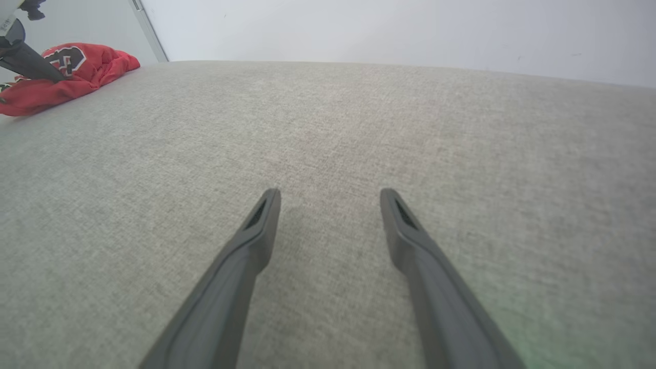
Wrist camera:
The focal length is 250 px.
[INFO] deeper object, pixel (243, 169) vs the garment @ (102, 66): The garment @ (102, 66).
[INFO] pixel (150, 310) depth estimate: 8.6 centimetres.
[INFO] line length pixel (150, 310) to the garment @ (102, 66): 44.0 centimetres.
[INFO] line length pixel (99, 133) to pixel (252, 247): 21.5 centimetres.
[INFO] pixel (243, 169) / pixel (566, 157) distance: 16.5 centimetres.
[INFO] distant one of pixel (252, 247), pixel (542, 143): Pixel (542, 143).
[INFO] depth to pixel (566, 157): 11.8 centimetres.
